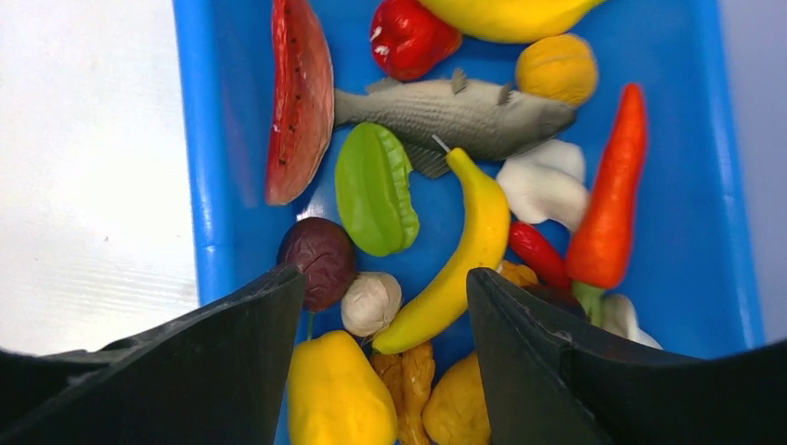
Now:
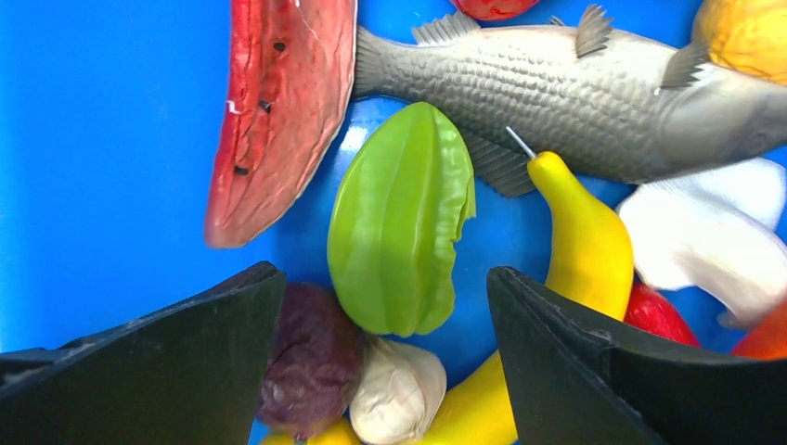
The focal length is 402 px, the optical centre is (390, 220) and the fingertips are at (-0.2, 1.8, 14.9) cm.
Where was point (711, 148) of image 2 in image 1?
[528, 133]
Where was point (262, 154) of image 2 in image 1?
[291, 154]
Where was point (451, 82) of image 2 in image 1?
[390, 113]
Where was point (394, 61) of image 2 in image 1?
[356, 105]
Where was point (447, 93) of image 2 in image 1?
[388, 119]
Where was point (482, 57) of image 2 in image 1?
[404, 98]
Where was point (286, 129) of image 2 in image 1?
[302, 142]
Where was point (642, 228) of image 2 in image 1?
[511, 186]
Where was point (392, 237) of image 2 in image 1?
[374, 200]
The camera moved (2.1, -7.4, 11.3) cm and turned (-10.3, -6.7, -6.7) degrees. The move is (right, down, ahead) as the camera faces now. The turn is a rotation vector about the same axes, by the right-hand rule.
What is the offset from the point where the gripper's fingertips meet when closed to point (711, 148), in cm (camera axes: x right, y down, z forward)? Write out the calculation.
Match in image 1: (528, 133)
Lens distortion: small
With the camera's turn undone = (528, 133) rotated by (10.3, 6.7, 6.7) degrees = (608, 69)
Shift in x = 608 - 711 = -103 px
Pixels from centre = 608 - 390 = 218 px
Depth = (focal length × move right - pixels from centre × move ahead) / shift = (402 × 2.1 - 218 × 11.3) / (-103) = (844.2 - 2463.4) / (-103) = -1619.2 / (-103) = 15.7 cm
Right of the camera ≈ 12.7 cm
Down from the camera ≈ -2.9 cm
From the fingertips = (right, down, depth) - fingertips = (12.7, -2.9, 15.7) - (-0.2, 1.8, 14.9) = (12.9, -4.7, 0.8) cm
Between the fingers? no
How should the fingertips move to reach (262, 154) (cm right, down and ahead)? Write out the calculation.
Match in image 1: (291, 154)
Lens distortion: small
With the camera's turn undone = (291, 154) rotated by (10.3, 6.7, 6.7) degrees = (349, 70)
Shift in x = 349 - 262 = 87 px
Pixels from centre = 349 - 390 = -41 px
Depth = (focal length × move right - pixels from centre × move ahead) / shift = (402 × 2.1 - (-41) × 11.3) / 87 = (844.2 - (-463.3)) / 87 = 1307.5 / 87 = 15.0 cm
Right of the camera = (x - centre x) × depth / focal length = (262 - 390) × 15.0 / 402 = -4.8 cm
Down from the camera = (y - centre y) × depth / focal length = (154 - 220) × 15.0 / 402 = -2.5 cm
From the fingertips = (right, down, depth) - fingertips = (-4.8, -2.5, 15.0) - (-0.2, 1.8, 14.9) = (-4.6, -4.3, 0.1) cm
Between the fingers? no
